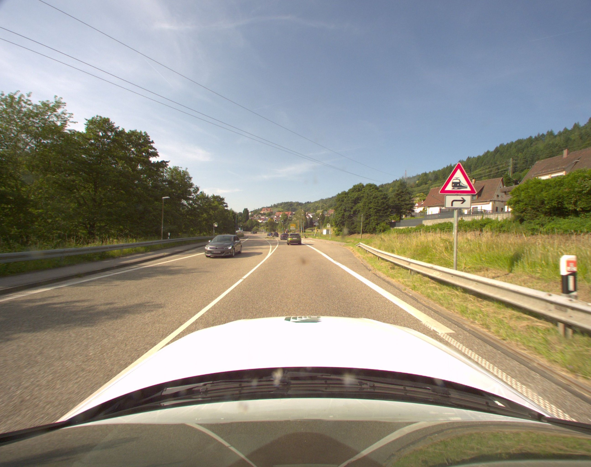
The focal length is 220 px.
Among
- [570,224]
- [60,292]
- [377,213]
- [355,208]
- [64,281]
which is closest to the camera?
[60,292]

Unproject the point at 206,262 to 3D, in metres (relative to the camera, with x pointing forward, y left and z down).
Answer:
(11.81, 4.97, 1.60)

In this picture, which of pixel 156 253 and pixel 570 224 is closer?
pixel 156 253

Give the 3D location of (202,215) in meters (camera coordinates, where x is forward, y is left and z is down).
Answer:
(43.35, 19.02, -3.27)

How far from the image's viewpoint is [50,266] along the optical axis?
27.4 ft

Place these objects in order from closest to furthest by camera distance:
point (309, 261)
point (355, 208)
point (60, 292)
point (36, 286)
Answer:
point (60, 292) < point (36, 286) < point (309, 261) < point (355, 208)

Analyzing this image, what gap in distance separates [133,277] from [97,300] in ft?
9.51

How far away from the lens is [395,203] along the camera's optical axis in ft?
226

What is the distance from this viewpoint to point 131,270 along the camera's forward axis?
9355 millimetres

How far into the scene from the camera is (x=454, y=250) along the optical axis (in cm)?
808

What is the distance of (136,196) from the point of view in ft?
76.5

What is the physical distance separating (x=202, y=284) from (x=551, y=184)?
122ft

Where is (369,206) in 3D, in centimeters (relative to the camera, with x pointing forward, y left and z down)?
(6960, -2209, -812)

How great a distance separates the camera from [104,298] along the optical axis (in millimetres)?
5316

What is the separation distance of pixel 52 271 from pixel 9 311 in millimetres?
4516

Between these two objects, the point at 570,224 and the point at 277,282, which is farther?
the point at 570,224

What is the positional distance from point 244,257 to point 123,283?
7.77m

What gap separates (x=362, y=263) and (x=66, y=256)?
12.9 meters

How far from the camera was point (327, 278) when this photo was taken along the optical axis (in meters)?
7.46

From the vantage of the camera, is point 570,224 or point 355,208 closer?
point 570,224

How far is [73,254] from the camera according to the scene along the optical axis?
9457mm

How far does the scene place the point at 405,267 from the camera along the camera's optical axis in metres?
7.87

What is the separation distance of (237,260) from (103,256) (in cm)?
657
